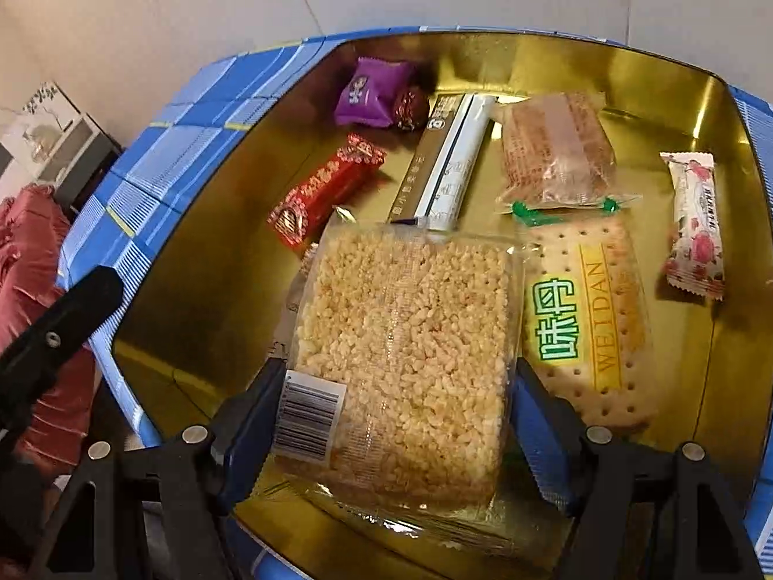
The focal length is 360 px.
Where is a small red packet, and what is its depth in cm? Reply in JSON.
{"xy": [310, 201], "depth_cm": 20.2}
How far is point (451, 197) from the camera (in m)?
0.182
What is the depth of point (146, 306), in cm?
16.8
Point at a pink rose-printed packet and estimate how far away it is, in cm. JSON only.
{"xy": [695, 261], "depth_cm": 11.5}
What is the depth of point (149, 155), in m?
0.398
